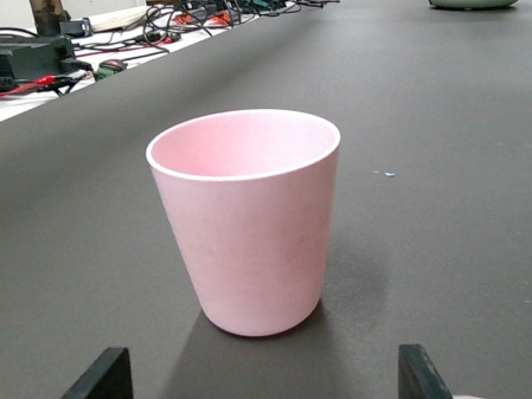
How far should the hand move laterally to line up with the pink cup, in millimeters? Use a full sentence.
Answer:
The off-center distance of the pink cup from the gripper centerline is 5 millimetres left.
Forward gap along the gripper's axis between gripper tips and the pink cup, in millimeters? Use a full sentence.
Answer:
Measured along the approach axis, the fingertips are short of the pink cup by 6 millimetres.
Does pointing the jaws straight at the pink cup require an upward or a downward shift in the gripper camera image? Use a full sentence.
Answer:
Judging by the wrist camera, the tool tip reaches alignment with the pink cup by moving up.
